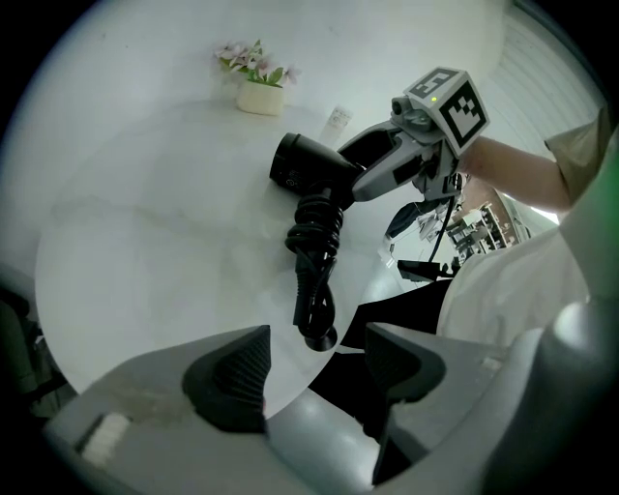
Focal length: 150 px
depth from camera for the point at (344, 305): 0.162 m
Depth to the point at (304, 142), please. 0.146 m
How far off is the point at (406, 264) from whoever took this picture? 0.305 m
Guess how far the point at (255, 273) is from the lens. 0.139 m
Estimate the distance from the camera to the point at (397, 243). 1.696 m
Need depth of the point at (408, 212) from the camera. 1.237 m
